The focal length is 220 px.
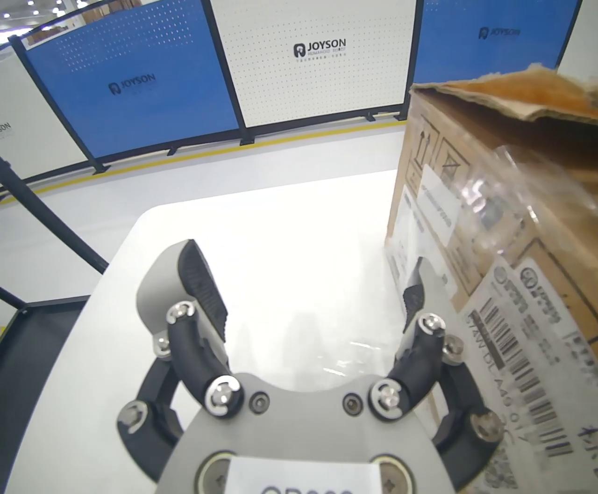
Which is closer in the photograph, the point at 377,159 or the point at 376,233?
the point at 376,233

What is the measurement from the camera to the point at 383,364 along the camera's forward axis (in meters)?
0.184

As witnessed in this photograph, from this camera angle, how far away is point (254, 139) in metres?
2.084

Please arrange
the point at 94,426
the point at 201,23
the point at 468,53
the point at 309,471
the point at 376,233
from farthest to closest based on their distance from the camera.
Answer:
the point at 468,53, the point at 201,23, the point at 376,233, the point at 94,426, the point at 309,471

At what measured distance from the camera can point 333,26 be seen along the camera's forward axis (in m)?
1.541

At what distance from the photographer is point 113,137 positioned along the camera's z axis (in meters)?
1.908

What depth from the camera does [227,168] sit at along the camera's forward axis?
178.2 centimetres

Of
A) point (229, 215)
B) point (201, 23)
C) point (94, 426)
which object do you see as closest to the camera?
point (94, 426)

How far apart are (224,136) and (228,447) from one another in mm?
2356

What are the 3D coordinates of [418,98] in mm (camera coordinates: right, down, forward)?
(73, -97, 140)

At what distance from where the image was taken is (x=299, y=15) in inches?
58.20

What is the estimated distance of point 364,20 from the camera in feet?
4.990

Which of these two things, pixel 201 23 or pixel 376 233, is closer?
pixel 376 233

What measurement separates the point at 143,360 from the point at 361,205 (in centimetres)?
31.4

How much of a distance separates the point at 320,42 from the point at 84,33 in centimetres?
170.2

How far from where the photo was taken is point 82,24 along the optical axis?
1334 millimetres

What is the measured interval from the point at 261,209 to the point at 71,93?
2.503 meters

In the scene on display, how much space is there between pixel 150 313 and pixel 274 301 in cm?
15.8

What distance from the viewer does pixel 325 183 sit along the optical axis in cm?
36.5

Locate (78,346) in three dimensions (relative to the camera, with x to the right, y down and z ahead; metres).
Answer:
(-0.245, 0.108, 0.224)

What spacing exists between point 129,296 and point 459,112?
1.171 feet

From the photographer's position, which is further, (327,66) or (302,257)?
(327,66)

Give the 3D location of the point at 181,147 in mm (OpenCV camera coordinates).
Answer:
(-1193, -963, 2108)
